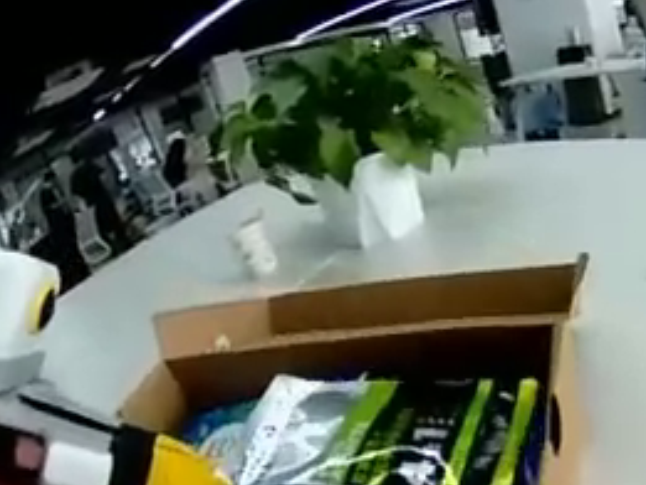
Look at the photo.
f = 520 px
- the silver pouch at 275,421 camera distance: 276 mm
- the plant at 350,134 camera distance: 612 mm
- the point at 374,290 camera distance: 457 mm
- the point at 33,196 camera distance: 5420 mm
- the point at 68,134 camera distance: 5681 mm
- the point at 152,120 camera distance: 6097 mm
